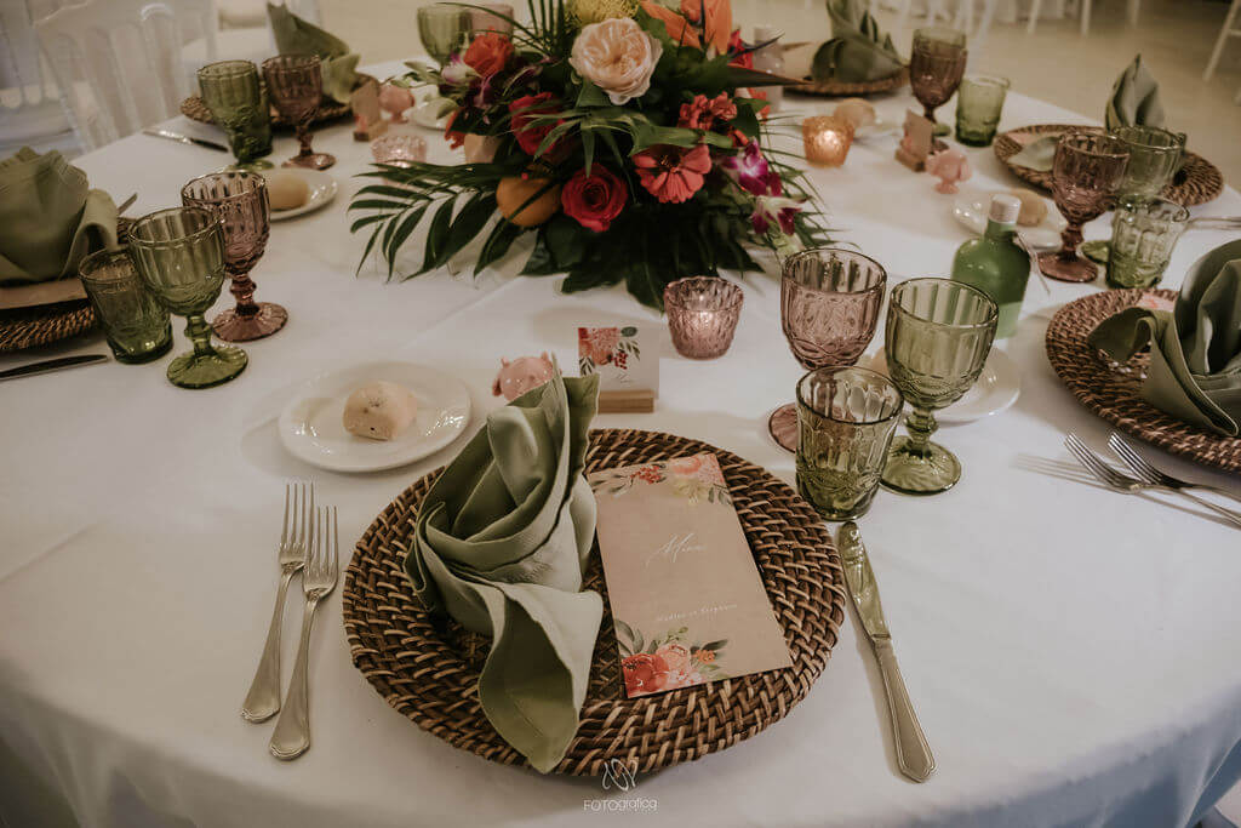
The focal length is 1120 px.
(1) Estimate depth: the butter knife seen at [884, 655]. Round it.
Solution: It's 71 cm away.
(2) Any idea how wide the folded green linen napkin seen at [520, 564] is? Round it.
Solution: roughly 11 cm
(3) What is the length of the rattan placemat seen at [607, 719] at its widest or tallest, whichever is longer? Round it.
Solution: Best guess, 30 cm.
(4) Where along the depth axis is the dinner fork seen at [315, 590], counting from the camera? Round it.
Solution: Maybe 76 cm.
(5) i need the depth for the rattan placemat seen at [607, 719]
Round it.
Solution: 65 cm from the camera.
